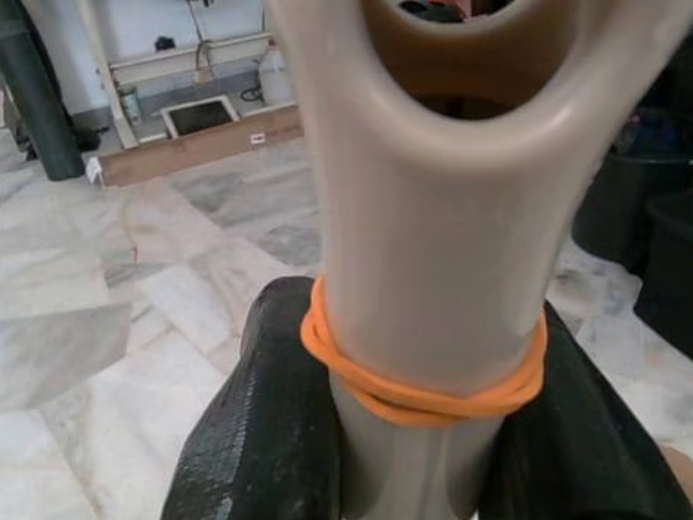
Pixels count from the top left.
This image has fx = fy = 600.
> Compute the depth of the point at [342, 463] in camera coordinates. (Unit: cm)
6.9
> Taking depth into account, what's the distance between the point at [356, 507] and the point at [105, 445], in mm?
1106
